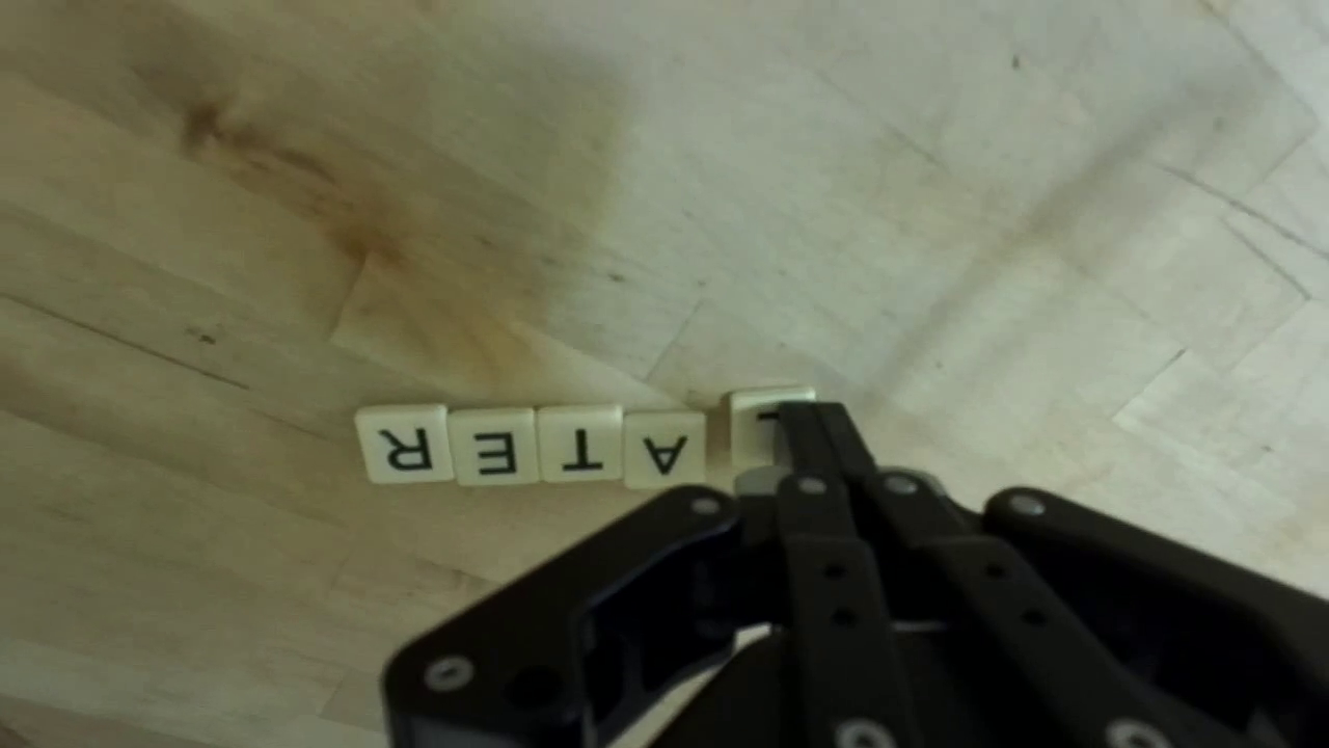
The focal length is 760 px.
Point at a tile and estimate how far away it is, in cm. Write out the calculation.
Position in the image: (403, 429)
Endpoints: (360, 446), (447, 441)
Apparent size = √((447 - 360)² + (446 - 441)²) = 87 px
True size ≈ 1.8 cm
Depth = focal length × true size / apparent size = 760 × 1.8 / 87 = 15.7 cm
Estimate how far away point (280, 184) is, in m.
0.137
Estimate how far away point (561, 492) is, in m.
0.182
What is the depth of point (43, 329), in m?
0.147
